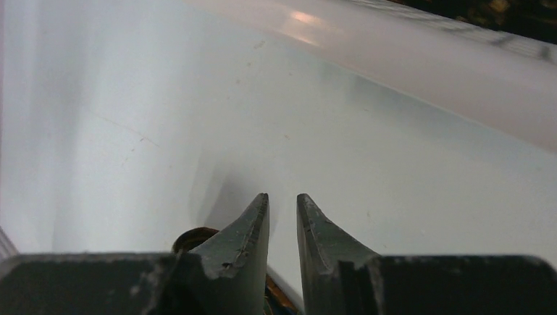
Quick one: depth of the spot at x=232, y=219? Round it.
Looking through the camera, the spot at x=232, y=219 is about 0.24 m away.
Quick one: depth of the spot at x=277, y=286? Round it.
Looking through the camera, the spot at x=277, y=286 is about 0.22 m away.
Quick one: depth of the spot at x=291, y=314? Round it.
Looking through the camera, the spot at x=291, y=314 is about 0.21 m away.
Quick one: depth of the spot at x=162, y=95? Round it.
Looking through the camera, the spot at x=162, y=95 is about 0.27 m away.
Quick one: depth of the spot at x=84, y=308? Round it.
Looking through the camera, the spot at x=84, y=308 is about 0.03 m away.
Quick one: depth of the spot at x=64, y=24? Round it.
Looking through the camera, the spot at x=64, y=24 is about 0.36 m away.
